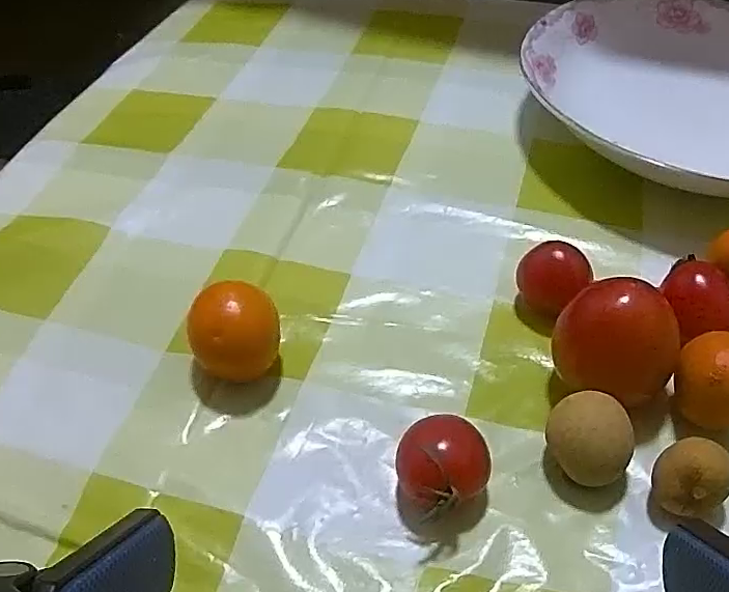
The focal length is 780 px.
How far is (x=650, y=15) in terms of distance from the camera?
405 mm

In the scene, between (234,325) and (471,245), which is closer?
(234,325)

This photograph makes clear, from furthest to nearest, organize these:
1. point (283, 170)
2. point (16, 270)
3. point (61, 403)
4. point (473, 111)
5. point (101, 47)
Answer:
1. point (101, 47)
2. point (473, 111)
3. point (283, 170)
4. point (16, 270)
5. point (61, 403)

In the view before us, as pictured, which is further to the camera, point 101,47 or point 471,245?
point 101,47

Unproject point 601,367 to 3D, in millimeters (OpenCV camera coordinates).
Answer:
(75, 22, 236)

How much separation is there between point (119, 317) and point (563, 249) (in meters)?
0.170

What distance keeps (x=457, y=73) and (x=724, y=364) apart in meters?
0.240

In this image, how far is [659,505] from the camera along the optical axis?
0.737 feet

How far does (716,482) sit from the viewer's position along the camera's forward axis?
0.686 feet

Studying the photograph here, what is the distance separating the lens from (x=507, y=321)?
0.284 metres

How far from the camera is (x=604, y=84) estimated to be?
38.5 centimetres

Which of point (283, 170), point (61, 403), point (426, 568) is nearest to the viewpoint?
point (426, 568)

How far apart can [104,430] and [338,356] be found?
0.087 metres

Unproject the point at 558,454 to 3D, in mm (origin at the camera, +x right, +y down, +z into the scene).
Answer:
(59, 49, 230)

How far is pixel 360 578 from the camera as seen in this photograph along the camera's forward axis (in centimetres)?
21.4

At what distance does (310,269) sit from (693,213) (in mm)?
170

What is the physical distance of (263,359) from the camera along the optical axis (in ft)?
0.855

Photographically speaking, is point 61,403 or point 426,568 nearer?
point 426,568

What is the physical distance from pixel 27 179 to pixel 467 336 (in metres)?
0.233

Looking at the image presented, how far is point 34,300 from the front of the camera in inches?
11.82

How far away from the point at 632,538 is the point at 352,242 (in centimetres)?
16.3

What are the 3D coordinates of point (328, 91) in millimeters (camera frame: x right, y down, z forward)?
(-20, -108, 402)

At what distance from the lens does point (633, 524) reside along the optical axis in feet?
0.726
